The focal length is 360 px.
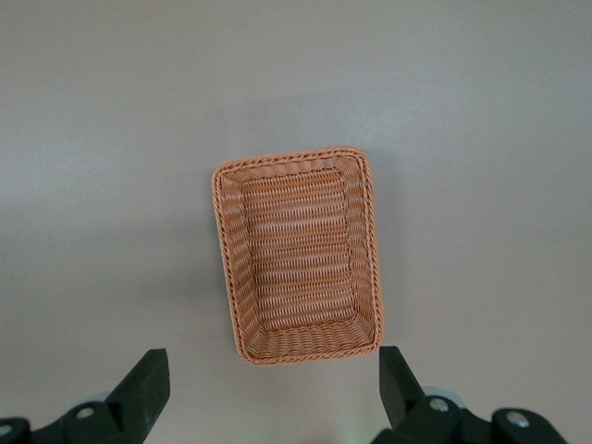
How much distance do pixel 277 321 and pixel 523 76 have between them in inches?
22.49

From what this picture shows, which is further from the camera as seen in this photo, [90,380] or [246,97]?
[90,380]

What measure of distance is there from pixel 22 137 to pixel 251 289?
1.515ft

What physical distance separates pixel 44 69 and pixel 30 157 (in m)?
0.147

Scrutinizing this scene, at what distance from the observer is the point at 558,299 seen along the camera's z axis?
61.8 centimetres

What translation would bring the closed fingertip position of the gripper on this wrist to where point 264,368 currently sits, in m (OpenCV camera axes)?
(-0.051, 0.204, 0.484)

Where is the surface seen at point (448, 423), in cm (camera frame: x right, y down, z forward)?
(4.1, 5.4, 9.6)

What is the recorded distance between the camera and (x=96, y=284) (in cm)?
63.4

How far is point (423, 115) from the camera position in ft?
1.887

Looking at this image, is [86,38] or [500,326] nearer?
[86,38]

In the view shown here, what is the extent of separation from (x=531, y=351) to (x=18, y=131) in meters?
0.969

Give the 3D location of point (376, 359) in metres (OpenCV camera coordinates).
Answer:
(0.139, 0.244, 0.640)

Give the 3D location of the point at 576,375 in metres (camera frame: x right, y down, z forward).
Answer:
(0.502, 0.274, 0.640)

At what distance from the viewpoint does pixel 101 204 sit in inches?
24.13

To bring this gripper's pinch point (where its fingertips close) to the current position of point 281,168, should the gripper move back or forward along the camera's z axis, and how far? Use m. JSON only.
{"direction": "forward", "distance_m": 0.408}

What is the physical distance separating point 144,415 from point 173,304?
1.780ft

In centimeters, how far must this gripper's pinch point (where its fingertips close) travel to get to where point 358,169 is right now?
41.6

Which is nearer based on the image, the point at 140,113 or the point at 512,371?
the point at 140,113

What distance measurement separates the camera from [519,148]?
1.898 ft

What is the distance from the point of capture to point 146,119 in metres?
0.587

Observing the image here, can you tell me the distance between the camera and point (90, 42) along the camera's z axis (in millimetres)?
570

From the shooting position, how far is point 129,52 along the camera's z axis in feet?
1.873

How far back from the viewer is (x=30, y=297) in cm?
63.9

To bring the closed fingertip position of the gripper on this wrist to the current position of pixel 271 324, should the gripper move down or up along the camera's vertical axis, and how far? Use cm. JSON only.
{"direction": "down", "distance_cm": 12.1}

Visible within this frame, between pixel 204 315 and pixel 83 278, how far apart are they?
0.741ft
